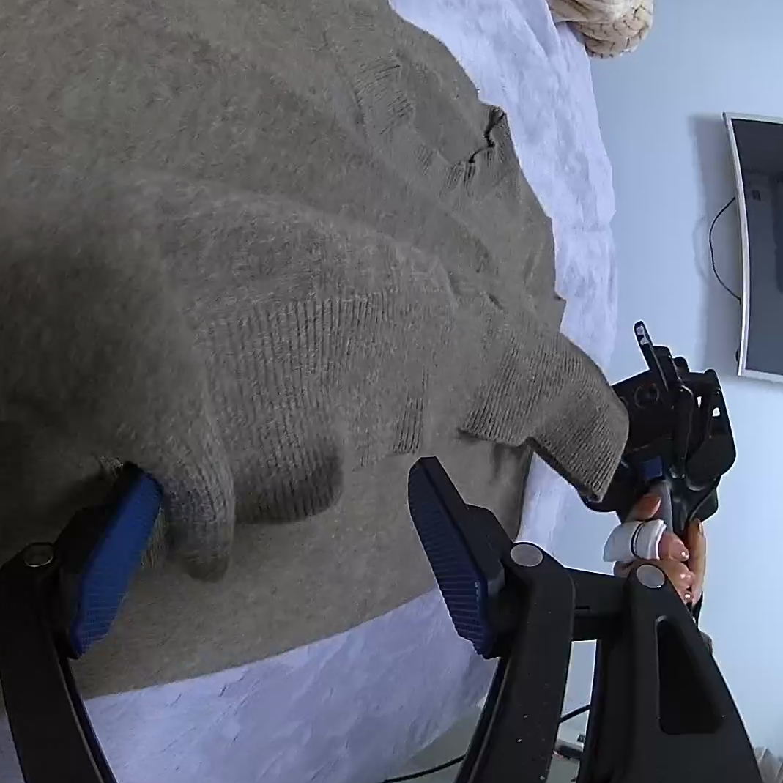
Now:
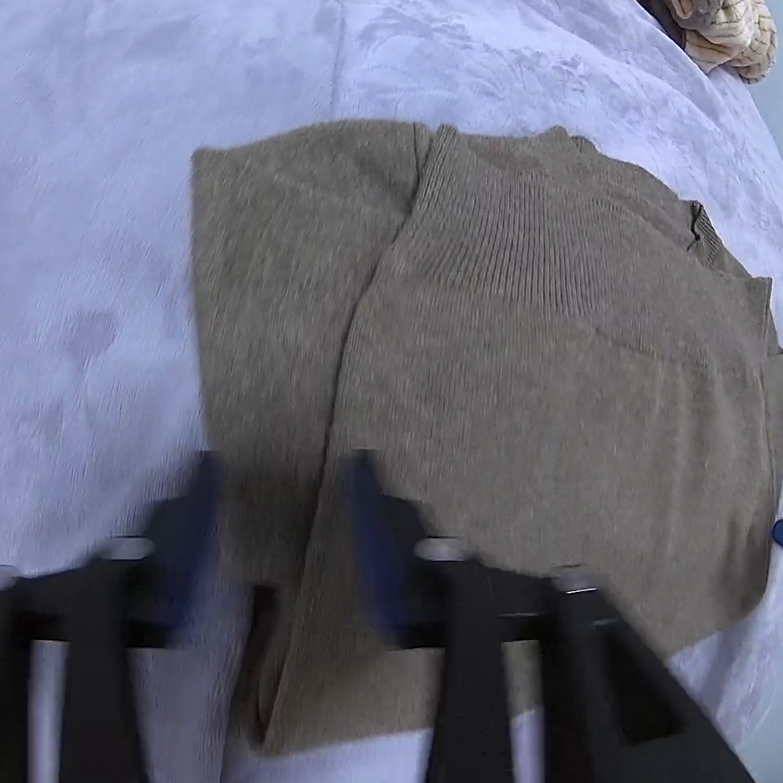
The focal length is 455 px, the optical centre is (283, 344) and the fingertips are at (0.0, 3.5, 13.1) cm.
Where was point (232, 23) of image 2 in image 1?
out of view
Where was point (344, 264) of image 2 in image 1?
out of view
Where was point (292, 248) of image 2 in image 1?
out of view
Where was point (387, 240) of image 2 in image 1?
[31, 12]
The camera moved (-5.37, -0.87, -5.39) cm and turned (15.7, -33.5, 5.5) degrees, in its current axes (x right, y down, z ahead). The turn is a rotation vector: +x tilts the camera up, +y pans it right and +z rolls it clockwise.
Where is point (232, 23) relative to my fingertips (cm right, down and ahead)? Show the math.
Match in image 1: out of view, so can't triangulate
Depth ≈ 18.9 cm
Right of the camera ≈ -2.6 cm
Down from the camera ≈ -16.4 cm
From the fingertips = (right, down, depth) - fingertips = (-2.6, -16.4, 18.9) - (0.0, 3.5, 13.1) = (-2.6, -19.9, 5.8) cm
Is that point where the fingertips would close? no
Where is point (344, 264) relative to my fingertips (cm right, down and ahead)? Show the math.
Match in image 1: out of view, so can't triangulate
Depth ≈ 17.1 cm
Right of the camera = (x - centre x) * depth / focal length = (344 - 283) * 17.1 / 455 = 2.3 cm
Down from the camera = (y - centre y) * depth / focal length = (264 - 344) * 17.1 / 455 = -3.0 cm
From the fingertips = (right, down, depth) - fingertips = (2.3, -3.0, 17.1) - (0.0, 3.5, 13.1) = (2.3, -6.5, 4.0) cm
Is that point where the fingertips would close? no
